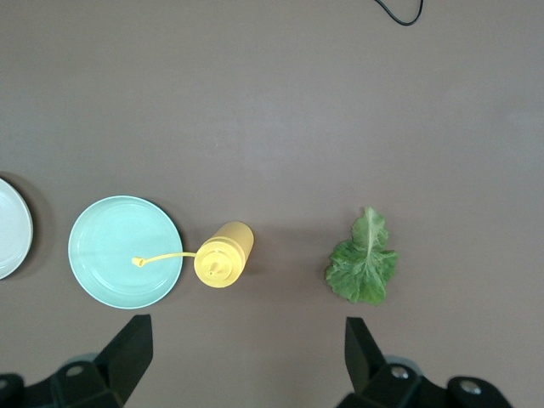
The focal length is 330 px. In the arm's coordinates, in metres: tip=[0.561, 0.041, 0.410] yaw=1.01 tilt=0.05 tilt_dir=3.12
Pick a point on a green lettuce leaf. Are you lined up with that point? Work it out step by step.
Green lettuce leaf: at (358, 274)
Going straight down, the gripper lands at: (271, 222)
Offset right in the picture ~ 0.147 m
Offset up in the picture ~ -0.089 m
Picture right, in the arm's axes = (cos(yaw), sin(yaw)) = (cos(1.01), sin(1.01)) = (0.532, 0.847)
Picture up, in the arm's axes = (-sin(yaw), cos(yaw)) = (-0.847, 0.532)
Move = offset right * picture right + offset up * picture up = 0.147 * (0.532, 0.847) + (-0.089) * (-0.847, 0.532) = (0.154, 0.077) m
Target = tip + move = (0.561, 0.041) + (0.154, 0.077) = (0.715, 0.118) m
Distance to move = sqrt(0.154**2 + 0.077**2) = 0.172 m
Lined up (within 0.02 m)? 0.172 >= 0.02, so no
